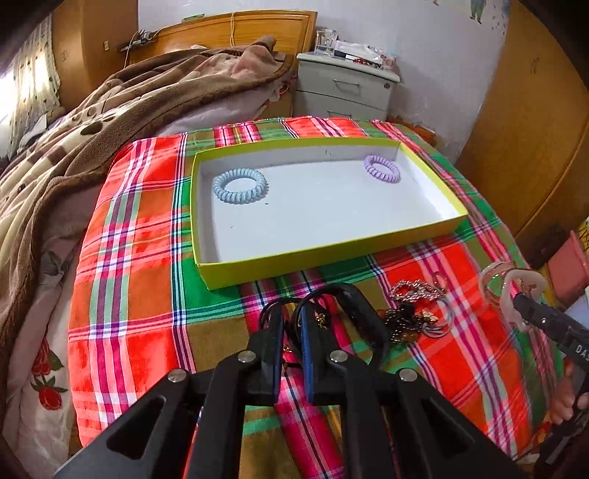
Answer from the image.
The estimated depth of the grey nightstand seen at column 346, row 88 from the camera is 69.6 cm.
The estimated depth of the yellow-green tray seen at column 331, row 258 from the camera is 17.2 cm.
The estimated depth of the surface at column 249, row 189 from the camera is 22.7 cm.
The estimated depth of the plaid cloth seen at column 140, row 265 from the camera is 16.5 cm.
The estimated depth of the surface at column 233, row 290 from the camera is 16.5 cm.
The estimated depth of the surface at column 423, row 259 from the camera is 19.7 cm.
